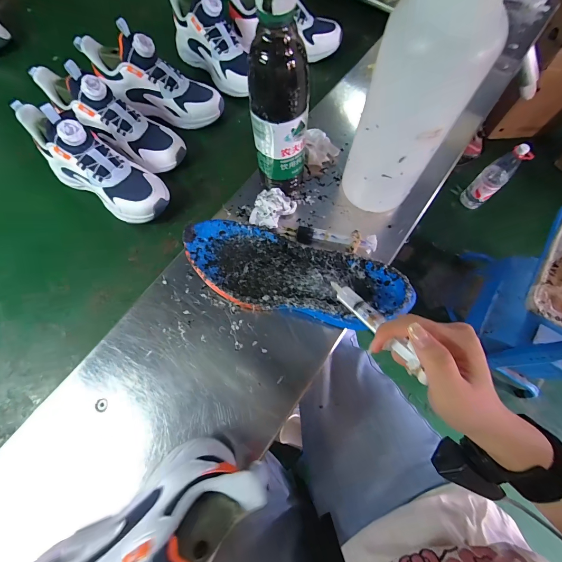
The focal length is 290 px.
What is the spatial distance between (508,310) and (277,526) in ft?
2.83

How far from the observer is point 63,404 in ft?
1.09

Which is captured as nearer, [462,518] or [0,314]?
[462,518]

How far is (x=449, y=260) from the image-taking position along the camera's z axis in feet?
4.22

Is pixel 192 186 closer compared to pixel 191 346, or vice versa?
pixel 191 346

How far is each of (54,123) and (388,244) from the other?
46.3 centimetres

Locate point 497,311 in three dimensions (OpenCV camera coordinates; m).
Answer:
(0.666, 0.095, 0.906)

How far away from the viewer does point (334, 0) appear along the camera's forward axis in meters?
0.53

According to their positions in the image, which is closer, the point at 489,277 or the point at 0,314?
the point at 0,314

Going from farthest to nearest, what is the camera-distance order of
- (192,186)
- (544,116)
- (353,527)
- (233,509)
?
(544,116)
(192,186)
(353,527)
(233,509)

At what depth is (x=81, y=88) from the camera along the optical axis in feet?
1.32

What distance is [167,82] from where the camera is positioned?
47.4 cm

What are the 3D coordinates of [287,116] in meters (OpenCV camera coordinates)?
(0.006, -0.174, 0.313)

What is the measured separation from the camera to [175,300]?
0.38m

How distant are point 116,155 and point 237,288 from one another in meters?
0.27

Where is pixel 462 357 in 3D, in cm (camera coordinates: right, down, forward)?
(13.6, 5.7, 22.1)

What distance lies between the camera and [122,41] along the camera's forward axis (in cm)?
43.5

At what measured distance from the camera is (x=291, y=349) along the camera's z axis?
0.36 meters

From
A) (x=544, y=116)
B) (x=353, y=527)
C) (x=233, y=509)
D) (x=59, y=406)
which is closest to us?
(x=233, y=509)

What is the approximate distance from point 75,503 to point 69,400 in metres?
0.10

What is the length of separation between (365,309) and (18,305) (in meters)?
0.46

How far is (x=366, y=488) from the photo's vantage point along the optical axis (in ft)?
1.34

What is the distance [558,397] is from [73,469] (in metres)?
1.56
